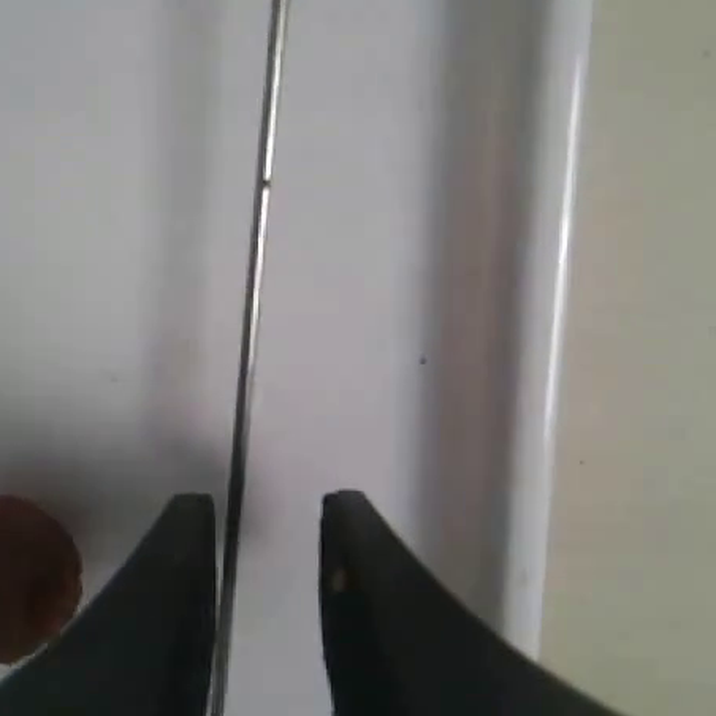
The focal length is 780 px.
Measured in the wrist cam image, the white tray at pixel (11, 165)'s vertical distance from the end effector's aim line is 0.054 m up.
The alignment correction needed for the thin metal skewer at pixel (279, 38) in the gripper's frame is 0.002 m to the right and 0.074 m up.
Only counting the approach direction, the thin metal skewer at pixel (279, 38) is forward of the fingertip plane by 0.031 m.
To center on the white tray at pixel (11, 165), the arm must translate left.
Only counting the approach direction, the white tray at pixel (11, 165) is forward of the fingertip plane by 0.032 m.
